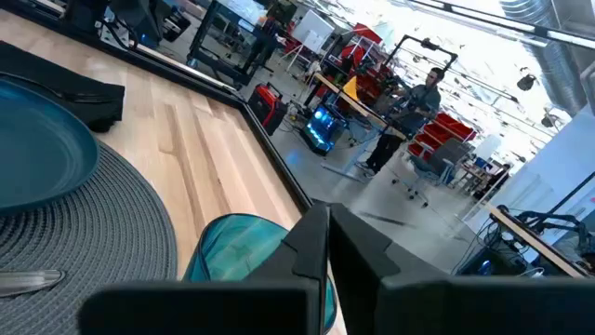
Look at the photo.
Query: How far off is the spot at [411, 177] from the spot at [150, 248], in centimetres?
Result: Somewhere around 429.9 centimetres.
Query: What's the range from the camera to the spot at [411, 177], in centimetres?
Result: About 420.2 centimetres.
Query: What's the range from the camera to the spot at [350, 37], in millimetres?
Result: About 3911 millimetres from the camera.
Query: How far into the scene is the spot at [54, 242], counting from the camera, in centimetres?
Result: That's 22.9 centimetres.
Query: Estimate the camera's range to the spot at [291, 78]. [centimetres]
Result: Approximately 392.1 centimetres.
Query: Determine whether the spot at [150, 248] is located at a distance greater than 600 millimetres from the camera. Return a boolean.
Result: false
